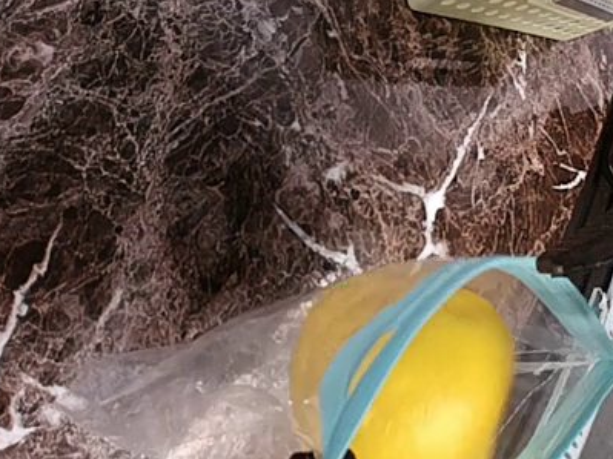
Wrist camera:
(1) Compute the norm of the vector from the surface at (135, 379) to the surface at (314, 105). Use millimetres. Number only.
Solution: 154
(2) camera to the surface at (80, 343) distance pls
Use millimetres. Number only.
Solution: 191
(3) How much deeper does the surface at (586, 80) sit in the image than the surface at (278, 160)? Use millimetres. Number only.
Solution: 169
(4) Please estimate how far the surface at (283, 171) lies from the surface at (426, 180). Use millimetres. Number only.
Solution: 91
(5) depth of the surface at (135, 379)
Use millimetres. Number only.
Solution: 200
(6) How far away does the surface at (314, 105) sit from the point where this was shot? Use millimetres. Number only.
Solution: 258
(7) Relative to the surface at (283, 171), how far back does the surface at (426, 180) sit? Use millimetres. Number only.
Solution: 47
